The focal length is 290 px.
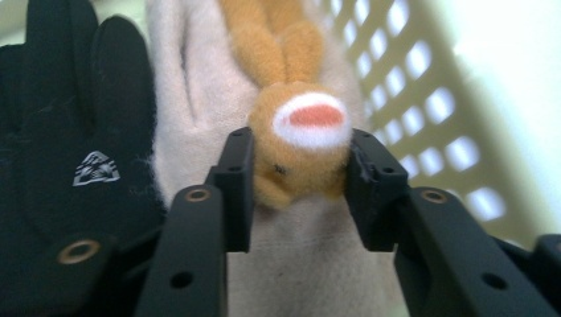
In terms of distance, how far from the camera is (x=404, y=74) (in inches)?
3.68

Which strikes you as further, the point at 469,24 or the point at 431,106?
the point at 469,24

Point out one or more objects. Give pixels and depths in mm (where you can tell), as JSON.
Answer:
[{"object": "cream glove", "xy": [199, 99]}, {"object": "black glove", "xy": [72, 132], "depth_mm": 114}, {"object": "small orange plush toy", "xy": [301, 141], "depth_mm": 88}]

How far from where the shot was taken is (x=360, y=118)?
0.390ft

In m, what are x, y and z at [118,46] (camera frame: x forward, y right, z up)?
(0.127, -0.072, 0.050)

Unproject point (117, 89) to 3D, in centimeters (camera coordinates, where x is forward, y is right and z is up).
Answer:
(12.1, -6.9, 3.0)

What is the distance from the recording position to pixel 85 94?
11.8cm

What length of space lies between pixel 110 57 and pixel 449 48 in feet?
0.422

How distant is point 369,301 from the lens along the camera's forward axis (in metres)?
0.103

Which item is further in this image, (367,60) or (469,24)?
(469,24)

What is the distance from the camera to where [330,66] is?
122 mm

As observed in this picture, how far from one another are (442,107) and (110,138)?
122 millimetres

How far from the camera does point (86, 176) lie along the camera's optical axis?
112mm

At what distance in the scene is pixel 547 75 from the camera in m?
0.156

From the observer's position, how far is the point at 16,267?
0.101m

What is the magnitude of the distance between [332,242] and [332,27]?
89 millimetres

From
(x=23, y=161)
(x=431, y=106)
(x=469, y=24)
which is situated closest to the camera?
(x=431, y=106)

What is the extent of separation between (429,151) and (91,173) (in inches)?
4.94
